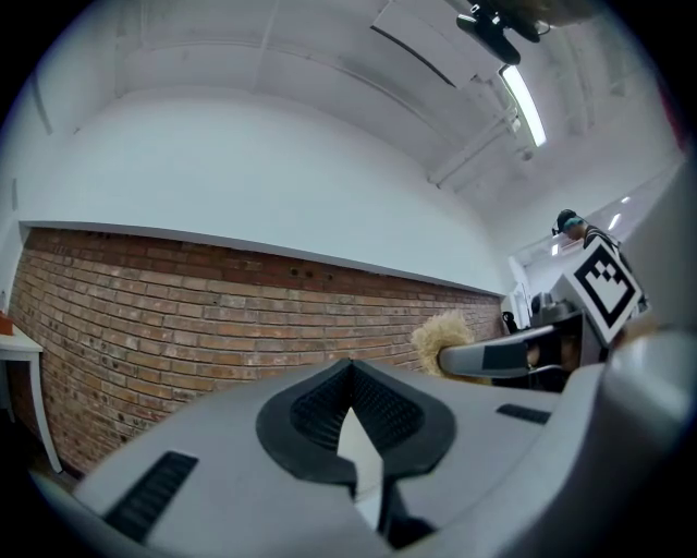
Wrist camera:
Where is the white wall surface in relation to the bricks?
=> The white wall surface is above the bricks.
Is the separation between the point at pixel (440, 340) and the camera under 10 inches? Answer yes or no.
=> Yes.
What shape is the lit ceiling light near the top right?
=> Long and narrow
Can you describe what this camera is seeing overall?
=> This is a fisheye view of a room with a brick lower wall, a plain white upper wall and a white ceiling with a lit light fixture. A grey gripper with black fingertips fills the foreground, and other equipment with a black-and-white marker is on the right. A person wearing a dark cap is in the background on the right, and part of a white table shows on the left.
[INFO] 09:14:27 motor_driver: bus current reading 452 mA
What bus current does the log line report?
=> 452 mA
